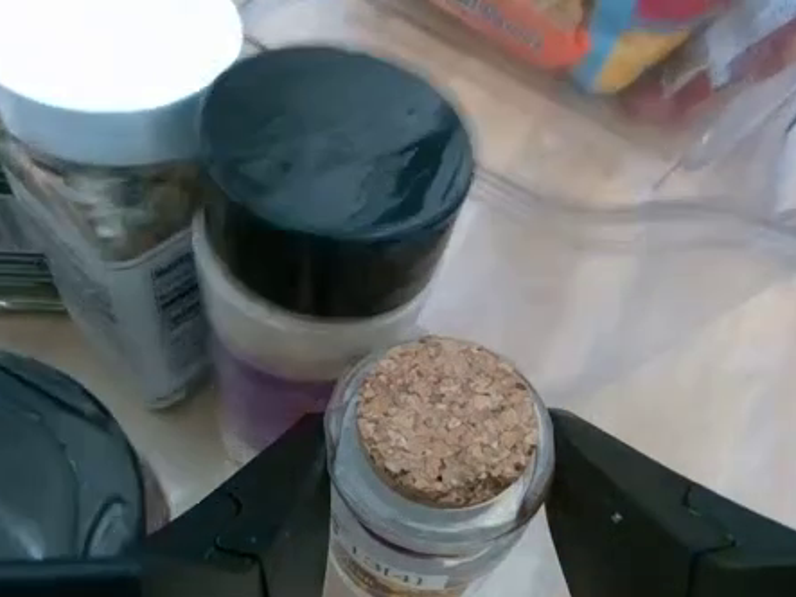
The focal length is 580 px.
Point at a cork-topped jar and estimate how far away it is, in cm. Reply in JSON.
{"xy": [441, 455], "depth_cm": 8.3}
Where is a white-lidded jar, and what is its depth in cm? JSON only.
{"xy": [130, 45], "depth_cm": 9.2}
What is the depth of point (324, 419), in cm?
9.4
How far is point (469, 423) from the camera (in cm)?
8.6
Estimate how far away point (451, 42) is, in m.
0.29
